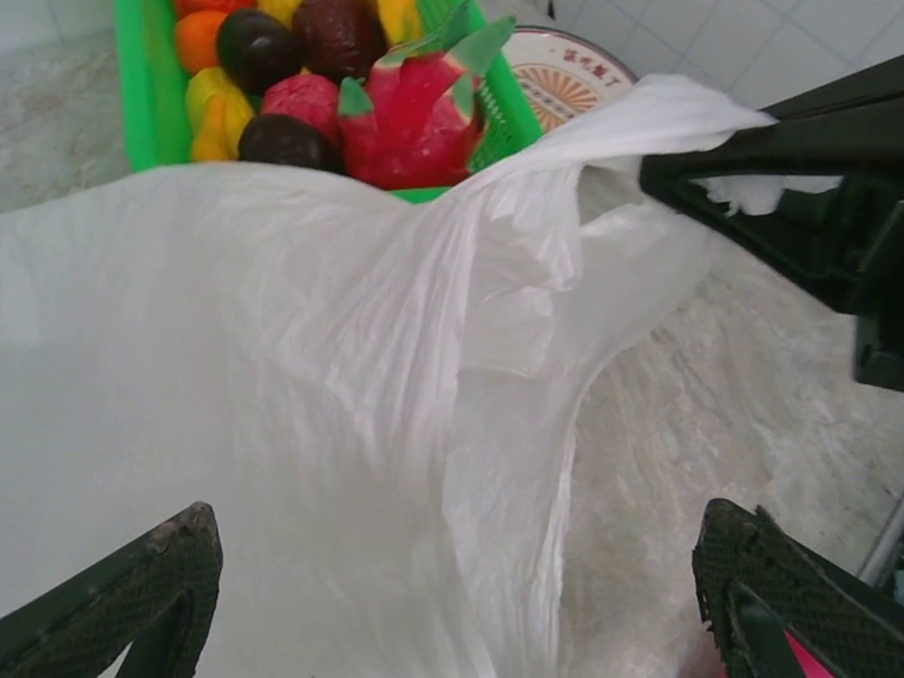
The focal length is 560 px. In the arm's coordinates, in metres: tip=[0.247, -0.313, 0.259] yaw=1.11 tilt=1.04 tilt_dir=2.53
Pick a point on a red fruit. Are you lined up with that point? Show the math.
Red fruit: at (305, 98)
Going straight down, the gripper lands at: (348, 624)
Gap right in the picture ≈ -0.063 m
Gap up in the picture ≈ 0.326 m
Picture right, in the arm's axes = (cos(yaw), sin(yaw)) = (cos(1.11), sin(1.11)) = (0.445, 0.896)
Picture up, in the arm's axes = (-sin(yaw), cos(yaw)) = (-0.896, 0.445)
Move = gap right * picture right + gap up * picture up = -0.063 * (0.445, 0.896) + 0.326 * (-0.896, 0.445) = (-0.320, 0.089) m
Target = tip + move = (0.247, -0.313) + (-0.320, 0.089) = (-0.073, -0.224) m
Length of the move = sqrt((-0.320)^2 + 0.089^2) = 0.332 m
Lined up (within 0.02 m)? 0.332 >= 0.02, so no
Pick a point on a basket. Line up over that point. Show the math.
Basket: at (151, 76)
Going straight down, the gripper lands at: (348, 624)
Gap right in the picture ≈ -0.158 m
Gap up in the picture ≈ 0.305 m
Picture right, in the arm's axes = (cos(yaw), sin(yaw)) = (cos(1.11), sin(1.11)) = (0.445, 0.896)
Picture up, in the arm's axes = (-sin(yaw), cos(yaw)) = (-0.896, 0.445)
Move = gap right * picture right + gap up * picture up = -0.158 * (0.445, 0.896) + 0.305 * (-0.896, 0.445) = (-0.344, -0.006) m
Target = tip + move = (0.247, -0.313) + (-0.344, -0.006) = (-0.097, -0.319) m
Length of the move = sqrt((-0.344)^2 + (-0.006)^2) = 0.344 m
Lined up before the move (within 0.02 m)? 0.344 >= 0.02, so no
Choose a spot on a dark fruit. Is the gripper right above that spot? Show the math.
Dark fruit: at (259, 50)
Going straight down, the gripper lands at: (348, 624)
Gap right in the picture ≈ -0.103 m
Gap up in the picture ≈ 0.370 m
Picture right, in the arm's axes = (cos(yaw), sin(yaw)) = (cos(1.11), sin(1.11)) = (0.445, 0.896)
Picture up, in the arm's axes = (-sin(yaw), cos(yaw)) = (-0.896, 0.445)
Move = gap right * picture right + gap up * picture up = -0.103 * (0.445, 0.896) + 0.370 * (-0.896, 0.445) = (-0.377, 0.072) m
Target = tip + move = (0.247, -0.313) + (-0.377, 0.072) = (-0.130, -0.241) m
Length of the move = sqrt((-0.377)^2 + 0.072^2) = 0.384 m
Lined up (within 0.02 m)? 0.384 >= 0.02, so no
